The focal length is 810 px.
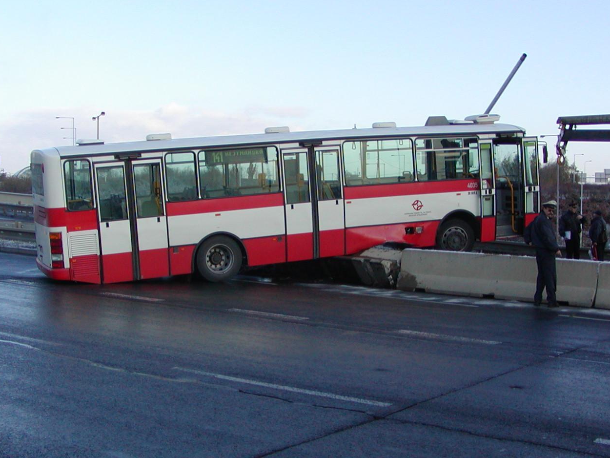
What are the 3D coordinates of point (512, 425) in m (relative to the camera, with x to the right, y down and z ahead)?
(1.79, 1.70, 6.99)

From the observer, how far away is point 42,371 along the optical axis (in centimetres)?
904

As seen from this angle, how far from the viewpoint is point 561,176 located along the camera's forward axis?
67.5 metres

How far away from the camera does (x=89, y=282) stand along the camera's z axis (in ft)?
55.9

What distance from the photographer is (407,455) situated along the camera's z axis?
6186 millimetres

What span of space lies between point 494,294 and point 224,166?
6393 millimetres

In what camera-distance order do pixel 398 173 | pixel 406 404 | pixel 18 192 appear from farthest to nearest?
1. pixel 18 192
2. pixel 398 173
3. pixel 406 404

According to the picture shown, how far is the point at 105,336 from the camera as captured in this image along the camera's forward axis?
11225mm

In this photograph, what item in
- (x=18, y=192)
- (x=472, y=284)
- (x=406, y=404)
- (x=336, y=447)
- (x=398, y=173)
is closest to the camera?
(x=336, y=447)

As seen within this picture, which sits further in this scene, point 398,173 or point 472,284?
point 398,173

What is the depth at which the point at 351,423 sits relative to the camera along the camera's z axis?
705cm

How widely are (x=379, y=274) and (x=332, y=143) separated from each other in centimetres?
325

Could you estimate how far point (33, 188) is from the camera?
1803 centimetres

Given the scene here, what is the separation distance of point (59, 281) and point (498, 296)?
31.3 feet

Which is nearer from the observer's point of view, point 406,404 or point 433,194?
point 406,404

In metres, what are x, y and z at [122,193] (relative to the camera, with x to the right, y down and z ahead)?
(-3.86, -0.75, 16.95)

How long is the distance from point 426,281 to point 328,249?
2699 mm

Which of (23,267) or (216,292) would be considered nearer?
(216,292)

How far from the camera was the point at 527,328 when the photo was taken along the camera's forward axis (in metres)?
12.1

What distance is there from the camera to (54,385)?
839 centimetres

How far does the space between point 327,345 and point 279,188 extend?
778cm

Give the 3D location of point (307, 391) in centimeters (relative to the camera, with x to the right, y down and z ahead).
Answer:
(3, 165, 815)

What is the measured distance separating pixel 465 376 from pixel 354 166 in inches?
399
